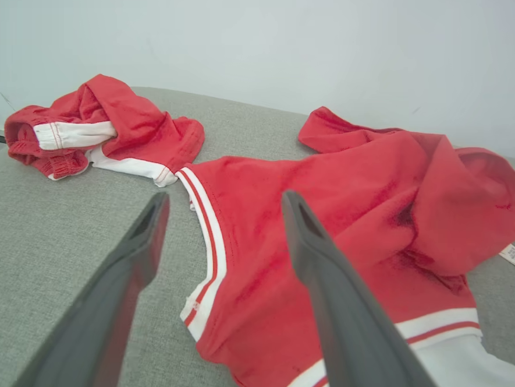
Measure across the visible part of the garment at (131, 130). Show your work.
Physical size ≈ 20.9 cm
Endpoints: (5, 122), (203, 135)
Apparent size = √((203 - 5)² + (135 - 122)²) = 198 px
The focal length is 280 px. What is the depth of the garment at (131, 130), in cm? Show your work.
Depth = focal length × physical size / apparent size = 280 × 20.9 / 198 = 29.6 cm
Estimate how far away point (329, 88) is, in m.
0.602
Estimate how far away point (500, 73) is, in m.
0.517
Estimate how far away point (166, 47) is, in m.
0.626
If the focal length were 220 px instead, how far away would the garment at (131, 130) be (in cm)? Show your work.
Depth = focal length × physical size / apparent size = 220 × 20.9 / 198 = 23.2 cm
